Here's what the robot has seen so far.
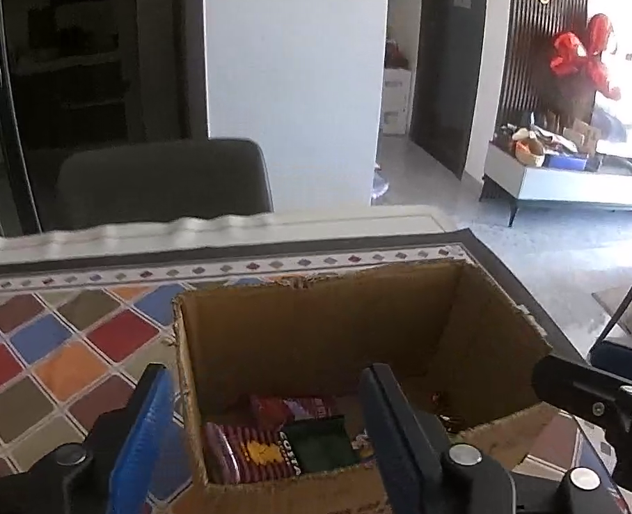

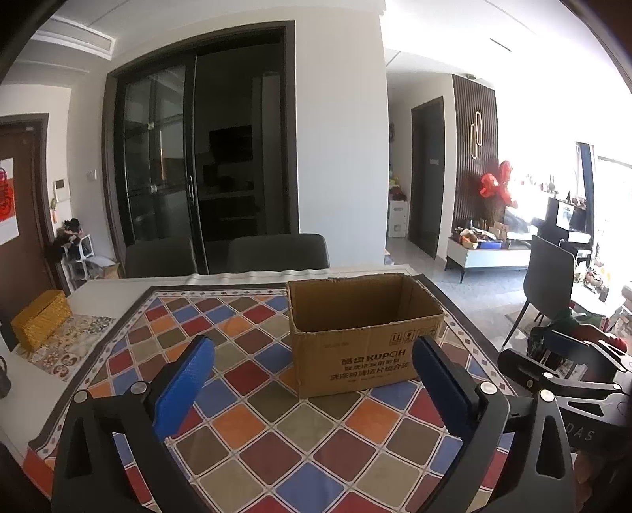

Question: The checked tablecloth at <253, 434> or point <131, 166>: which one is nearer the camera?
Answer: The checked tablecloth at <253, 434>

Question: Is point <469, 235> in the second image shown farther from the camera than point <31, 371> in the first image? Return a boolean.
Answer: True

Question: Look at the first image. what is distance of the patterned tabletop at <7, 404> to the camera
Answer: 13.1 in

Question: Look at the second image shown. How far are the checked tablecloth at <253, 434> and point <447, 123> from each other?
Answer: 120.4 in

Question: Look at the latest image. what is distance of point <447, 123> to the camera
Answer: 81.8 in

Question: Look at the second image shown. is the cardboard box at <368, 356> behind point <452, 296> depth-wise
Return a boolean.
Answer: False

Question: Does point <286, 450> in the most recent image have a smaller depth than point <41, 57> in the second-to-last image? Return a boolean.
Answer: True

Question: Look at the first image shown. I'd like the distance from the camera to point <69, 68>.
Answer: 86.0 in

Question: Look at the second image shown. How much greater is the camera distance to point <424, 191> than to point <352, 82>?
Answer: 79.3 in

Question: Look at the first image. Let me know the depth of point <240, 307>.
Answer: 11.5 in

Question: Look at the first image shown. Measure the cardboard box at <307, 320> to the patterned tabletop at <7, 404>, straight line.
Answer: 12.5 in

